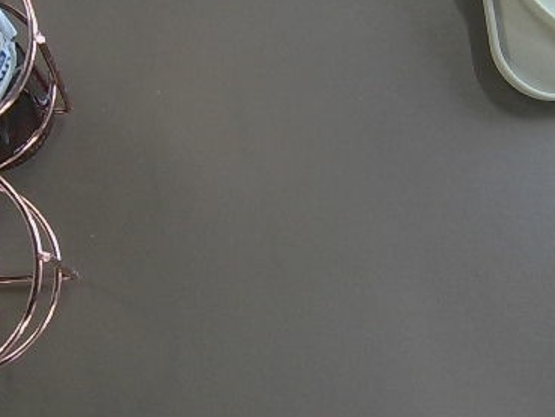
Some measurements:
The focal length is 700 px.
**Question:** What's the camera's distance to the point at (x=277, y=271) in inches?
**Answer:** About 14.9 inches

**Question:** Estimate, in the real 3D scene, the distance from the point at (x=77, y=306) to the point at (x=277, y=271). I need it in inches.
**Answer:** About 4.2 inches

**Question:** What's the depth to the point at (x=23, y=374) in inches?
**Answer:** About 13.6 inches

